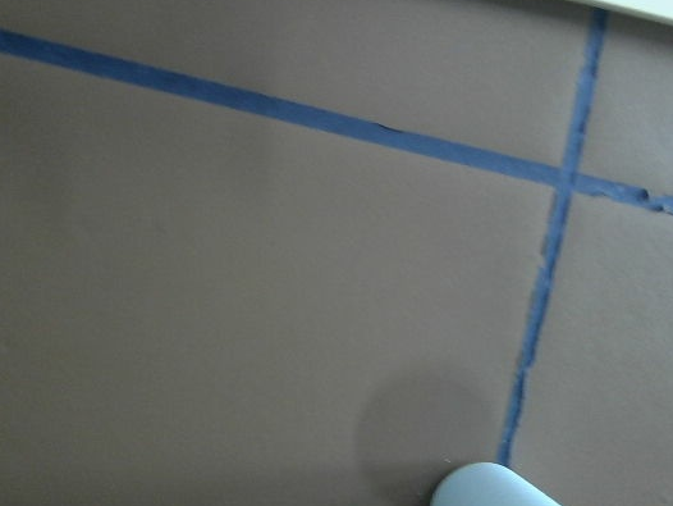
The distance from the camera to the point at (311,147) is 28.9 centimeters.
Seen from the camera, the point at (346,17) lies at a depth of 28.4 centimeters.
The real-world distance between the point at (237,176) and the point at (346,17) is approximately 9.1 centimeters.
